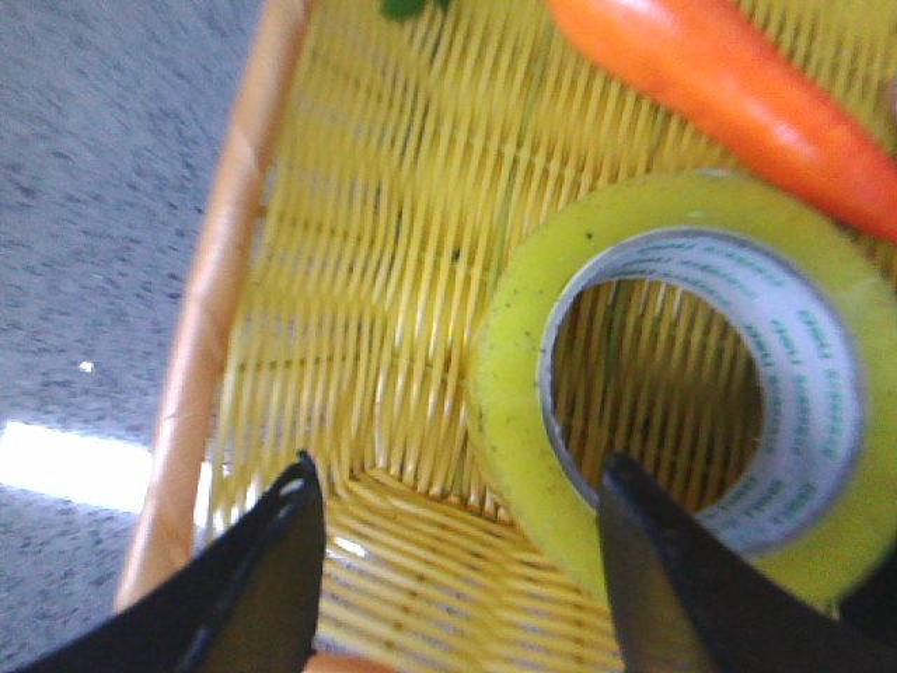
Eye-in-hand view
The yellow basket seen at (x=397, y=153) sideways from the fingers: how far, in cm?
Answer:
1.8 centimeters left
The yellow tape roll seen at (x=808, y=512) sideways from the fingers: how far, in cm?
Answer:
9.0 centimeters right
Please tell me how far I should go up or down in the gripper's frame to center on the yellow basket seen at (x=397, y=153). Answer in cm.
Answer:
4.3 centimeters up
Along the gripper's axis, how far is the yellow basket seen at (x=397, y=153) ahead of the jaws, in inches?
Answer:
~5.3 inches
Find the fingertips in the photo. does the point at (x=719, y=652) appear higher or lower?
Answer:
lower
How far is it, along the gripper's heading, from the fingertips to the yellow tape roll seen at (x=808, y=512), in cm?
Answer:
~4.8 centimeters
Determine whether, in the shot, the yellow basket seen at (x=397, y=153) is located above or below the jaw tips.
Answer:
above
